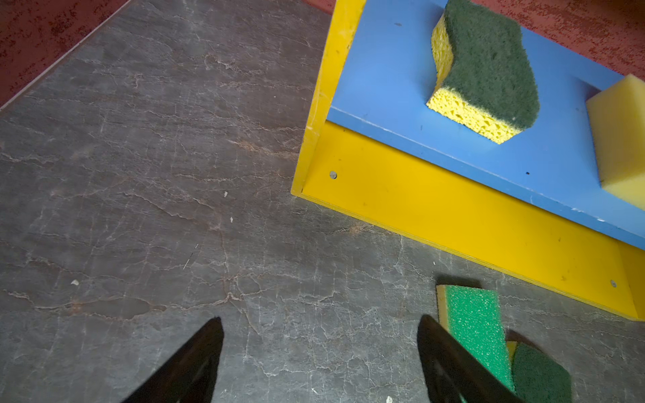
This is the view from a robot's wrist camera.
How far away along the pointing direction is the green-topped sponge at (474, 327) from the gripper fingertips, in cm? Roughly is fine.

Around 10 cm to go.

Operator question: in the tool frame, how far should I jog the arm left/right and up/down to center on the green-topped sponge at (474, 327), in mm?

The gripper should go 170 mm right and 138 mm down.

